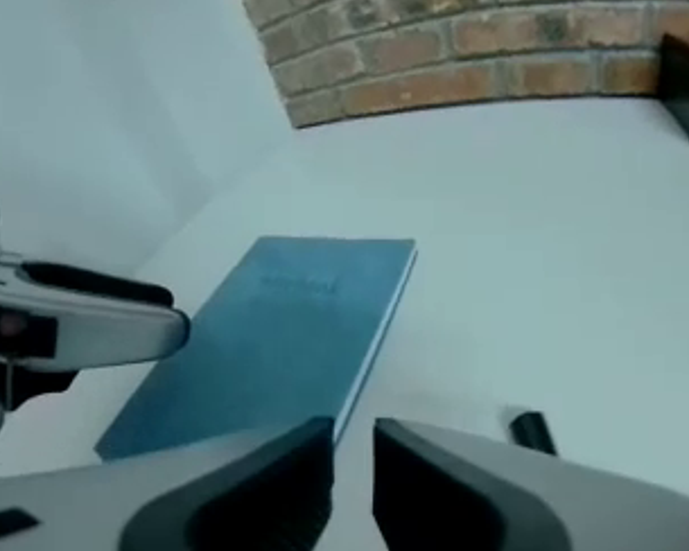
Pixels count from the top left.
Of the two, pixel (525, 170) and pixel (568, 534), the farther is pixel (525, 170).
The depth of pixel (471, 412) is 14.8 centimetres.
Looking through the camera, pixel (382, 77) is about 44.3 centimetres away.
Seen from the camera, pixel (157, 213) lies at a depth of 40.1 centimetres.
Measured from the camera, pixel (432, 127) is 39.5 centimetres away.
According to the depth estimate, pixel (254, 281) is 26.0 centimetres from the camera.
